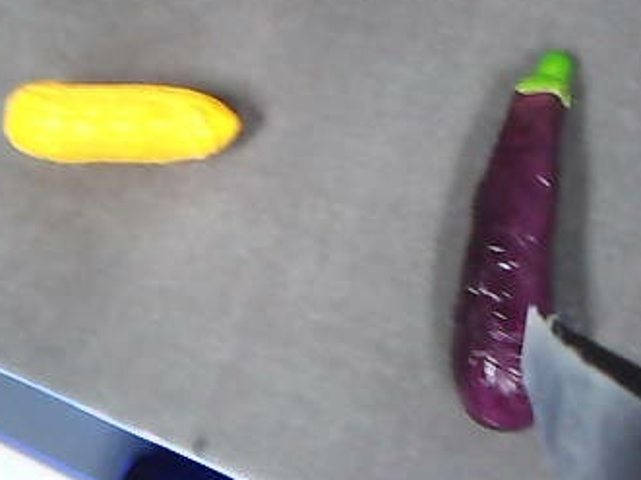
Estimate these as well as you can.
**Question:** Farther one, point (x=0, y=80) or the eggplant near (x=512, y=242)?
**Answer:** Point (x=0, y=80)

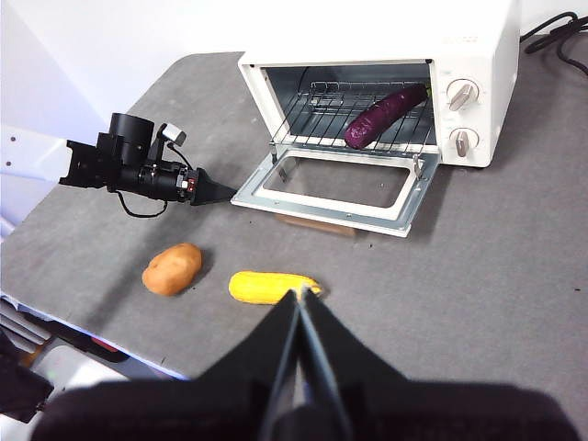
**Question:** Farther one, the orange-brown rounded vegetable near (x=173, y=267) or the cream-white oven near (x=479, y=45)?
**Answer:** The orange-brown rounded vegetable

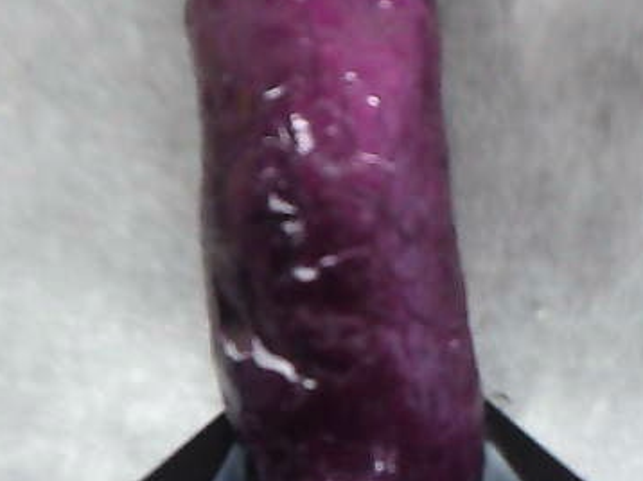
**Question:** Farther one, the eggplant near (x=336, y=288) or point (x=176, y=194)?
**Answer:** Point (x=176, y=194)

